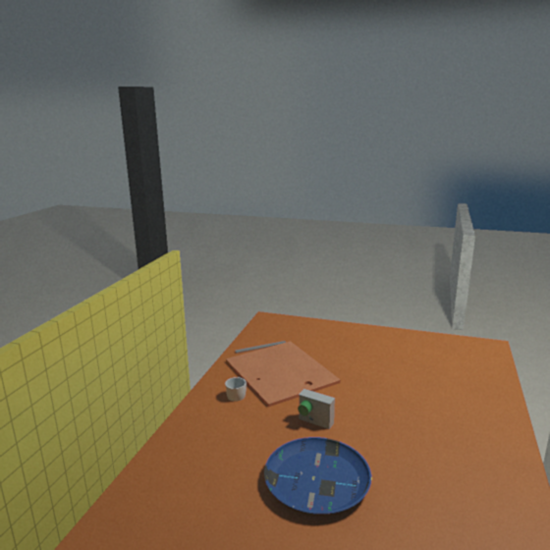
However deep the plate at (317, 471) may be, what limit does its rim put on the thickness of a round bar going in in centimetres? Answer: 15.9 cm
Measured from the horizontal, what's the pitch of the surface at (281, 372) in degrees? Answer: 0 deg
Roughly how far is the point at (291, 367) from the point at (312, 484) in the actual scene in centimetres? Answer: 34.5 cm
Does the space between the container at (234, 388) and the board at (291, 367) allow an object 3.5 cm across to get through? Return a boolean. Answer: false
